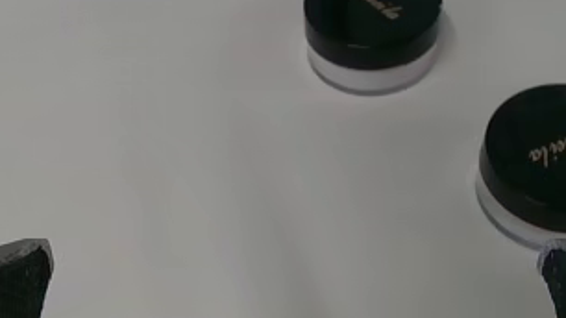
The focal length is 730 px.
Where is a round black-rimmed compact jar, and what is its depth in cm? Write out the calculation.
Pixel: (374, 6)
Edge pixels: (306, 24), (439, 24)
Span in pixels = 439 - 306 = 133 px
True span ~ 5.0 cm
Depth = focal length * true span / span in pixels = 730 * 5.0 / 133 = 27.4 cm
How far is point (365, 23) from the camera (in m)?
0.277
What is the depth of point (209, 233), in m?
0.264
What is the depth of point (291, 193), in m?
0.269
